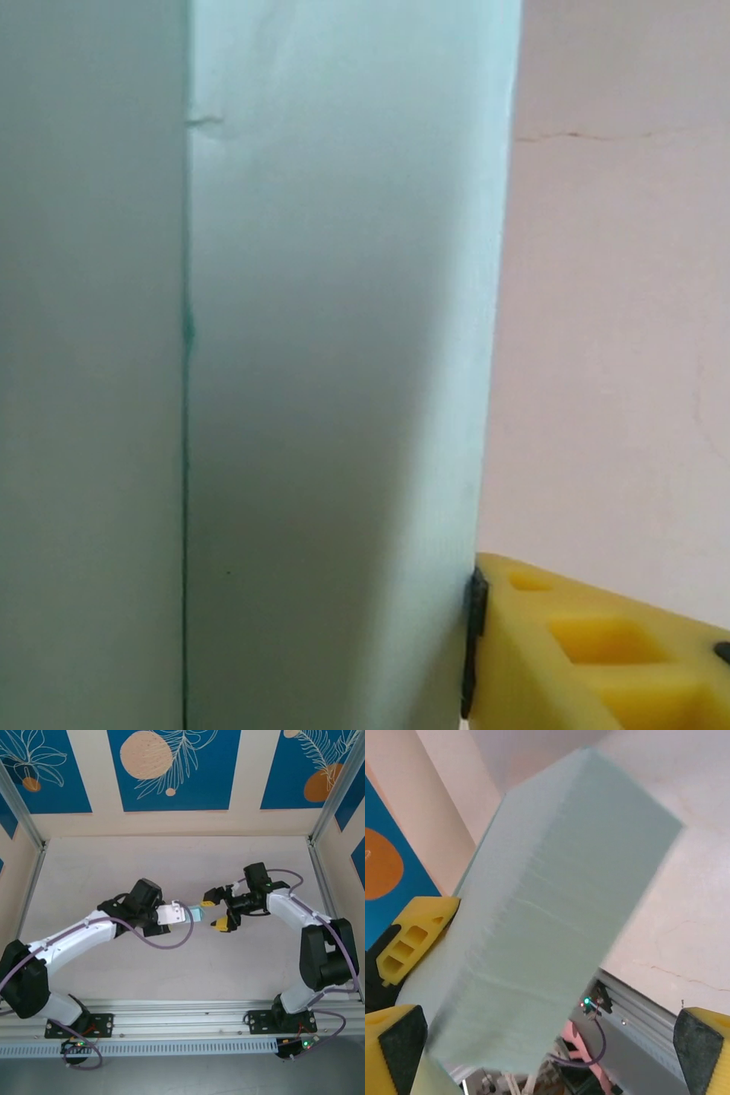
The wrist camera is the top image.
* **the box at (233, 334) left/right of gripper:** left
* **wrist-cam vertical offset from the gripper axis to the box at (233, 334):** up 0.045 metres
